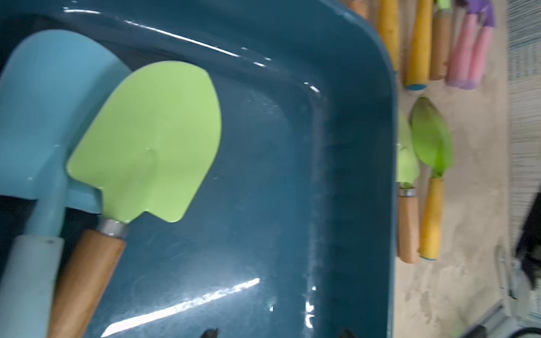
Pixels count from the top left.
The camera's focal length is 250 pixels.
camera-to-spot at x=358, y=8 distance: 25.7 centimetres
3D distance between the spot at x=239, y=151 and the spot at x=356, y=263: 13.2 centimetres
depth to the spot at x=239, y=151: 20.0 centimetres
